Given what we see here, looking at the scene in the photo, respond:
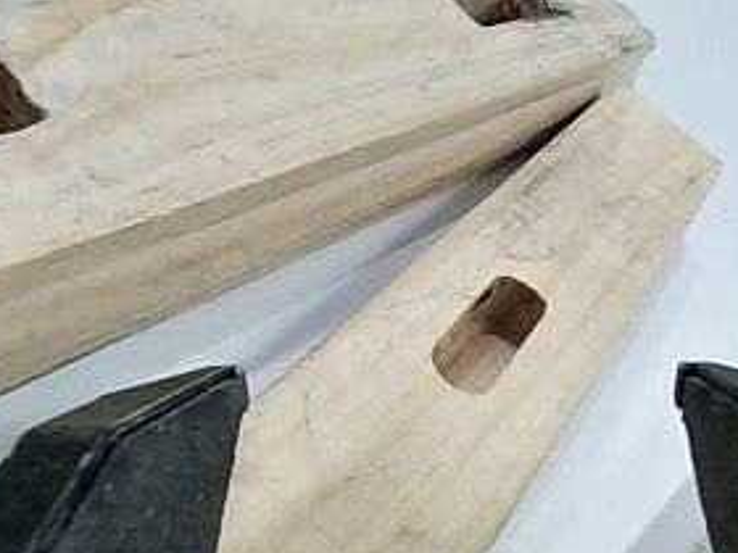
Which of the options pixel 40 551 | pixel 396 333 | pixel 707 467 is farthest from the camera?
pixel 396 333

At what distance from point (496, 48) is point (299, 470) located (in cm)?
10.2

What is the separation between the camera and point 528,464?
0.118 metres

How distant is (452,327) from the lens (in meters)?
0.130

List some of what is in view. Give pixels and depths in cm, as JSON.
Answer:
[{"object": "leg", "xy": [396, 446], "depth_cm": 11.2}]

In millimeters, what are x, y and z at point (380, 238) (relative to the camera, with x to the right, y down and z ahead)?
(3, -7, 160)

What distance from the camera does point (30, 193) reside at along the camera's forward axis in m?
0.097

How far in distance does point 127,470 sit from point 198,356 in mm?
54

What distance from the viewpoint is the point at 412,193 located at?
164 millimetres

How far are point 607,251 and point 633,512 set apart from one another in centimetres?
5.1

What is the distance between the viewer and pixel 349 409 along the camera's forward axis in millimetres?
113

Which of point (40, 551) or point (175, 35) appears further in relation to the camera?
point (175, 35)

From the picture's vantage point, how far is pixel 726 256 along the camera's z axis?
0.211 meters

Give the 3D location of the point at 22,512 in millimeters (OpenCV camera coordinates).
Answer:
(-27, 19, 66)

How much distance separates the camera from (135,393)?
0.092 meters

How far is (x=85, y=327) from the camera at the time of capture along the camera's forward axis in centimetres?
11.2

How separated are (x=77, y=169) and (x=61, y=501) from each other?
1.92 inches
